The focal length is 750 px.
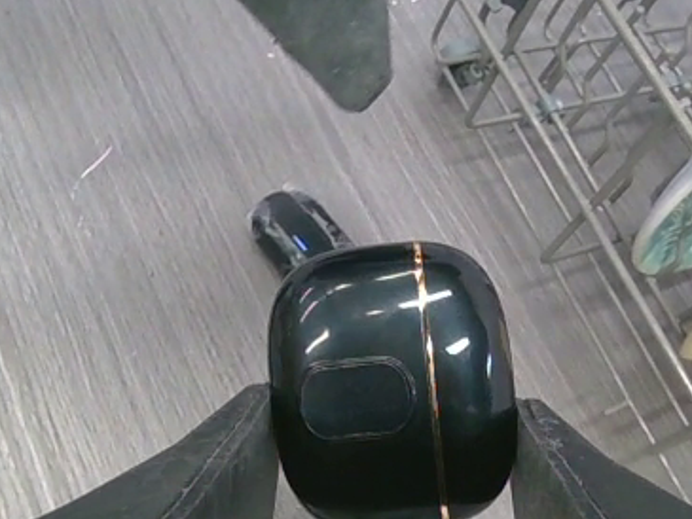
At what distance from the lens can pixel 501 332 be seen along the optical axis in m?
0.131

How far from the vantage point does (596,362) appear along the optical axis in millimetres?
401

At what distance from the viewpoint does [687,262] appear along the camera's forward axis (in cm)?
39.6

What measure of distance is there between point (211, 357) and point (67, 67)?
181mm

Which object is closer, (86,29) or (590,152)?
(86,29)

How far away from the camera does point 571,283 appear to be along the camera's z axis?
423 millimetres

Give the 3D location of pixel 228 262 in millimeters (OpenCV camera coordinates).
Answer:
(-59, 2, 382)

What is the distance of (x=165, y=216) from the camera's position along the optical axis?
0.387m

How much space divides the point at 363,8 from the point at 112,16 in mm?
312

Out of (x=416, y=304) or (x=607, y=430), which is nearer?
(x=416, y=304)

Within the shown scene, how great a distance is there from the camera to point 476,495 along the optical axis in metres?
0.127

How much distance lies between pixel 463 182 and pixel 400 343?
0.324 meters

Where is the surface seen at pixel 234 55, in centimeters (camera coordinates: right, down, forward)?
(-6.4, -11.7, 44.6)

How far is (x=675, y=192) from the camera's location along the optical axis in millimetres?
284

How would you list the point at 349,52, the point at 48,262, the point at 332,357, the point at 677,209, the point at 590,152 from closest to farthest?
1. the point at 332,357
2. the point at 349,52
3. the point at 677,209
4. the point at 48,262
5. the point at 590,152

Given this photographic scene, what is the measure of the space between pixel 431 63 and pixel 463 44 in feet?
0.134

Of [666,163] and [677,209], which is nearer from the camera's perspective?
[677,209]

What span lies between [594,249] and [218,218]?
21.3cm

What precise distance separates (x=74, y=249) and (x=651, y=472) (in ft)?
1.033

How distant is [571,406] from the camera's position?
1.260 ft

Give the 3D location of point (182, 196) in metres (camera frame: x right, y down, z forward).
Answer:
(-0.083, -0.032, 0.395)

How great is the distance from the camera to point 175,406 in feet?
1.119

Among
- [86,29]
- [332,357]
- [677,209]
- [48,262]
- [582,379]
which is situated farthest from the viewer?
[86,29]
